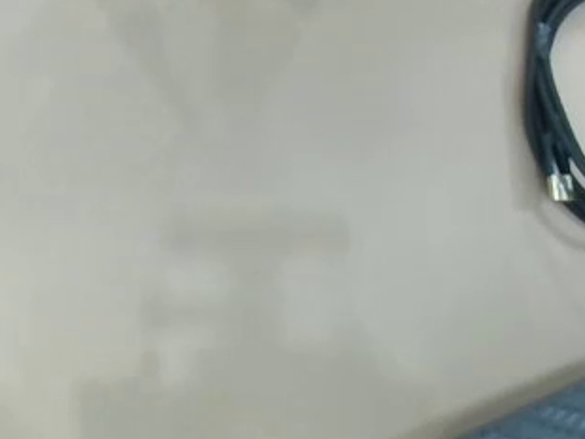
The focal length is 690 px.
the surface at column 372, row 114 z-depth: 12.7 inches
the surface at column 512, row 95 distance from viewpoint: 13.1 inches
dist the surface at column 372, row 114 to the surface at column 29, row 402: 8.2 inches
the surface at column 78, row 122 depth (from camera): 12.1 inches
